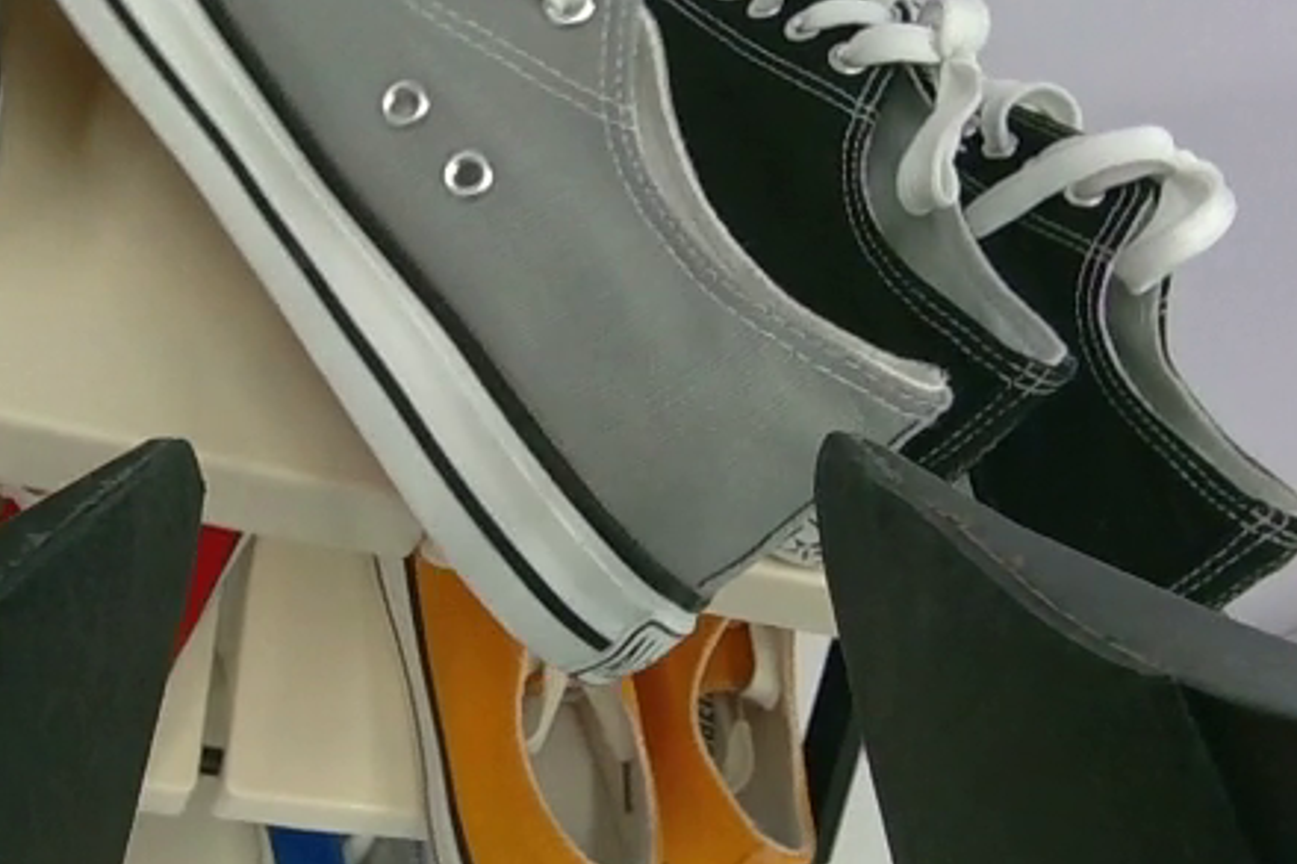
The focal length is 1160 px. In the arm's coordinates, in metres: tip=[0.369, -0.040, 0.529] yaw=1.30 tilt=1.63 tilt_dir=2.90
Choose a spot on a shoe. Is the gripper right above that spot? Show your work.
Shoe: at (384, 42)
Going straight down, the gripper lands at: (312, 711)
Offset right in the image ≈ -0.022 m (measured parallel to the ground, though from here the point appears right of the landing spot)
Offset up in the image ≈ 0.088 m
Image right, in the arm's axes = (cos(yaw), sin(yaw)) = (cos(1.30), sin(1.30)) = (0.267, 0.964)
Image up, in the arm's axes = (-sin(yaw), cos(yaw)) = (-0.964, 0.267)
Move = offset right × image right + offset up × image up = -0.022 × (0.267, 0.964) + 0.088 × (-0.964, 0.267) = (-0.091, 0.002) m
Target = tip + move = (0.369, -0.040) + (-0.091, 0.002) = (0.278, -0.038) m
Distance to move = √((-0.091)² + 0.002²) = 0.091 m
Lined up (within 0.02 m)? 0.091 ≥ 0.02, so no
